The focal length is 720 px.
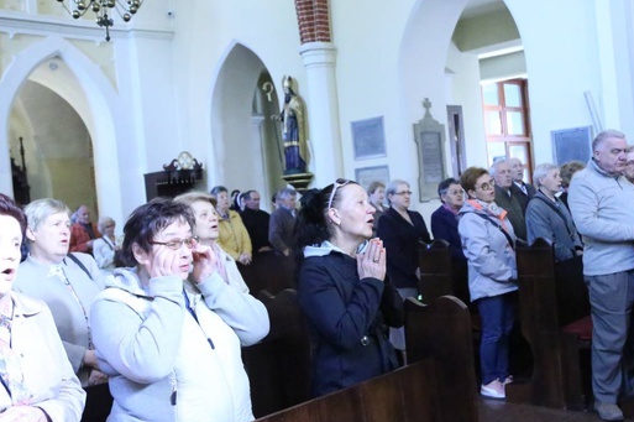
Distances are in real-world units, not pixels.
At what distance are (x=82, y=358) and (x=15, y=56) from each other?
847 cm

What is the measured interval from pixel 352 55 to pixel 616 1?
3.57 meters

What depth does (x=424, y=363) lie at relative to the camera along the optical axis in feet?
8.11

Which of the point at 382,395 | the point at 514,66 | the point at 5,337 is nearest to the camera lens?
the point at 5,337

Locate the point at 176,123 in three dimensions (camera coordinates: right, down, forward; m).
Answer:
(-2.26, -1.41, 11.58)

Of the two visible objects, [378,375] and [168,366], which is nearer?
[168,366]

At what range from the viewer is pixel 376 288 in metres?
2.33

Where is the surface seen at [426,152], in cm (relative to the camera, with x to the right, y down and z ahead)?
(139, -74, 913)

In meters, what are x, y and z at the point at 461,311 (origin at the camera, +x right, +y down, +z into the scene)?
(0.49, 0.34, 2.46)

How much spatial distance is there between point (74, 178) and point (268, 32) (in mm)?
6053

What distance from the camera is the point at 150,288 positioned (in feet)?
6.43

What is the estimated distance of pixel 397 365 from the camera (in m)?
2.60

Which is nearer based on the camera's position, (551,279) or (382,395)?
(382,395)

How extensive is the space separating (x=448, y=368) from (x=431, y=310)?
0.68ft

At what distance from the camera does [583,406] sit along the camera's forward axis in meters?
4.17

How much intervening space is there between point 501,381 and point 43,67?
9021 millimetres

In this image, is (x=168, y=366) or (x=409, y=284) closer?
(x=168, y=366)

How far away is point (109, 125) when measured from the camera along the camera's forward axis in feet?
36.0

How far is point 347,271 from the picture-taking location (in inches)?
96.3

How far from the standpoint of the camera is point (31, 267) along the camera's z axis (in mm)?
2885

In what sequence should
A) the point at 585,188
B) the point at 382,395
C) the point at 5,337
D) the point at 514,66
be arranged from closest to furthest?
the point at 5,337, the point at 382,395, the point at 585,188, the point at 514,66

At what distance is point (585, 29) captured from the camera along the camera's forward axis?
7082 mm

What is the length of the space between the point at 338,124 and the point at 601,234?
6085 millimetres
